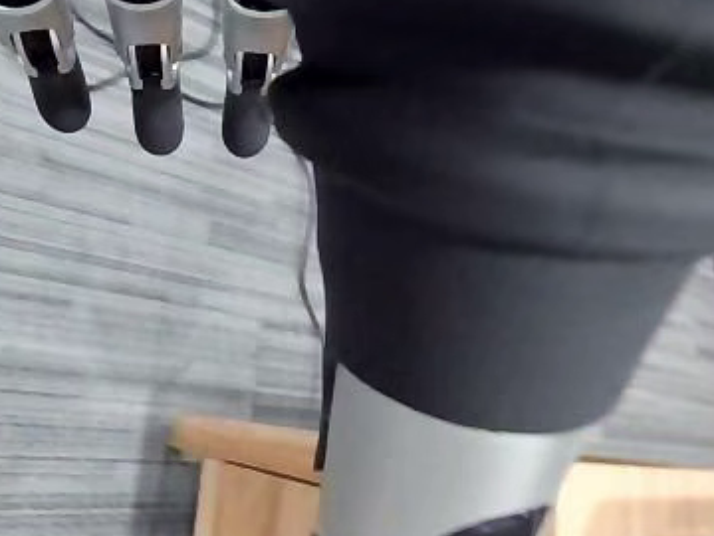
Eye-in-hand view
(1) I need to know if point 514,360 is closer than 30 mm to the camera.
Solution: no
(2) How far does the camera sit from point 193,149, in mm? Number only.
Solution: 697
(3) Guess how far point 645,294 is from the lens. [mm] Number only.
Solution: 68
